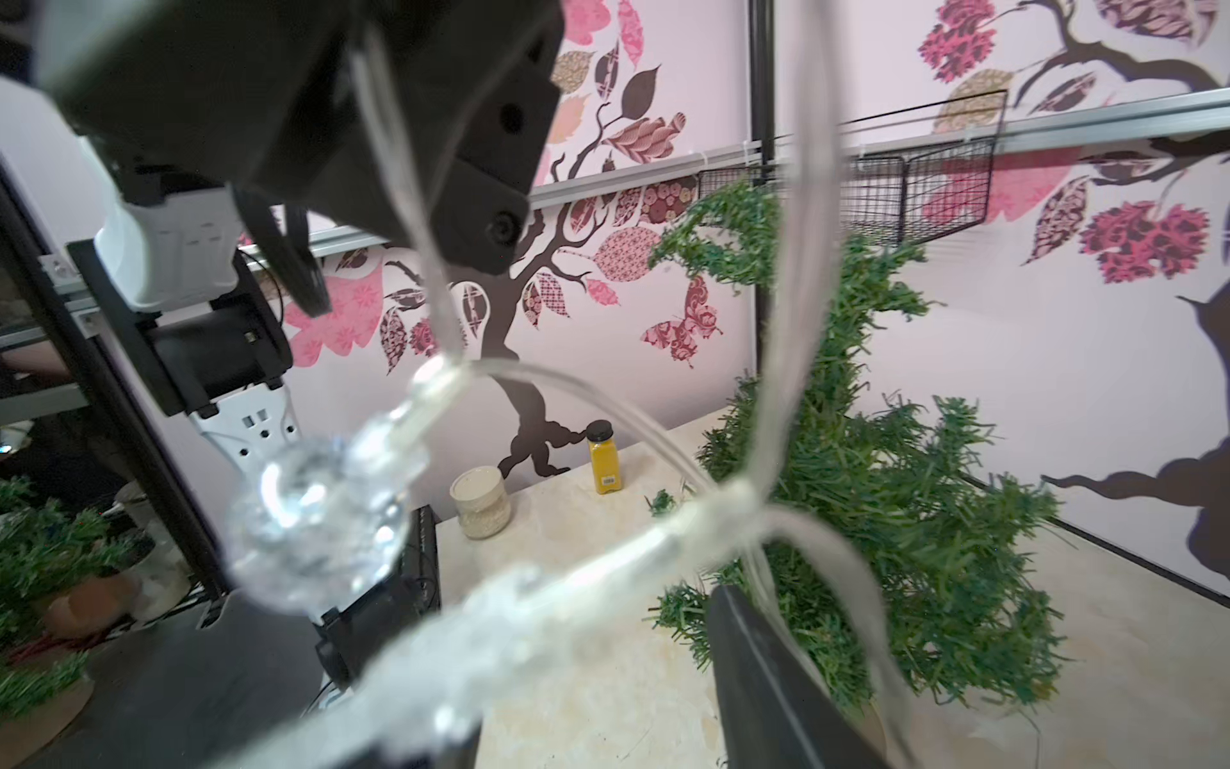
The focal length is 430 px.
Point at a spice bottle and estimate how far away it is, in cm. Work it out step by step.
Location: (603, 459)
Opposite edges: (596, 421), (610, 492)
Span in the image = sqrt((610 - 596)^2 + (492 - 421)^2) = 72 px
Actual span ≈ 11.3 cm
Depth = focal length * actual span / span in the image = 430 * 11.3 / 72 = 67.5 cm
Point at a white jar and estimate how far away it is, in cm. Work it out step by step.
Location: (481, 502)
Opposite edges: (471, 469), (491, 535)
Span in the image = sqrt((491 - 471)^2 + (535 - 469)^2) = 69 px
Actual span ≈ 10.1 cm
Depth = focal length * actual span / span in the image = 430 * 10.1 / 69 = 62.9 cm
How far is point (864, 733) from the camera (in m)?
0.317
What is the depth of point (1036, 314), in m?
0.532
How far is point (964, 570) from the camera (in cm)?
20.9
